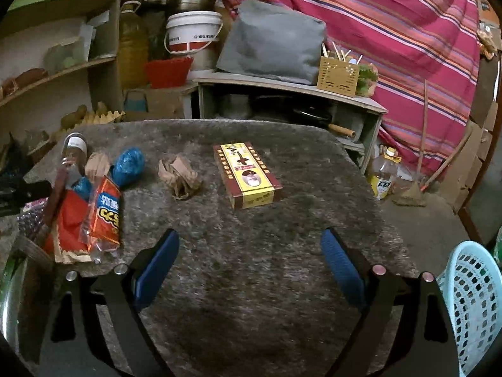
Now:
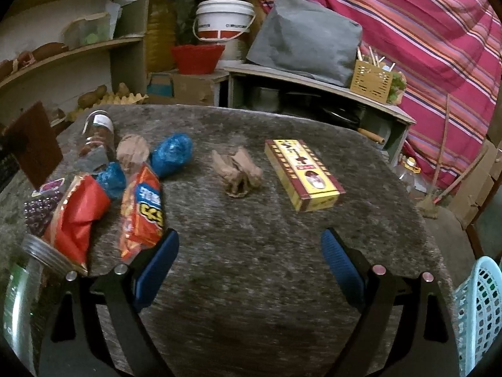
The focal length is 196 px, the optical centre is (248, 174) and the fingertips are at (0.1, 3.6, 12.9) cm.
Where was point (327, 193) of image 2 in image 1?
[261, 190]
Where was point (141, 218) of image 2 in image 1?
[99, 220]
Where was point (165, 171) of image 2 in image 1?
[124, 181]
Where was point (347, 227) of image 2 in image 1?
[283, 221]
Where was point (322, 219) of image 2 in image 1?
[258, 215]
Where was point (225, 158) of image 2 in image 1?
[167, 166]
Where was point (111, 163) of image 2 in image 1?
[82, 178]
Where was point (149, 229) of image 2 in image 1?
[105, 228]
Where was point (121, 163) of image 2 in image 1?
[89, 177]
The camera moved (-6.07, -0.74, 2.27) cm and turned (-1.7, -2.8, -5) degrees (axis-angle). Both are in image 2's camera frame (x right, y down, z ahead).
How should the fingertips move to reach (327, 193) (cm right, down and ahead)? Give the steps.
Same point in image 1: (261, 190)
Lens distortion: too large to triangulate
Estimated depth ≈ 19.7 cm
Right of the camera ≈ 8.4 cm
Down from the camera ≈ 2.1 cm
Offset = (right, down, depth) - fingertips = (8.4, 2.1, 19.7) - (0.1, 3.6, 12.9) = (8.3, -1.5, 6.8) cm
Between the fingers? no
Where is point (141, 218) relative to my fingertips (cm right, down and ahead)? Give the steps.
Same point in image 1: (99, 220)
Lens distortion: too large to triangulate
Estimated depth ≈ 13.9 cm
Right of the camera ≈ -8.7 cm
Down from the camera ≈ 3.6 cm
Offset = (right, down, depth) - fingertips = (-8.7, 3.6, 13.9) - (0.1, 3.6, 12.9) = (-8.8, 0.0, 1.0) cm
Between the fingers? no
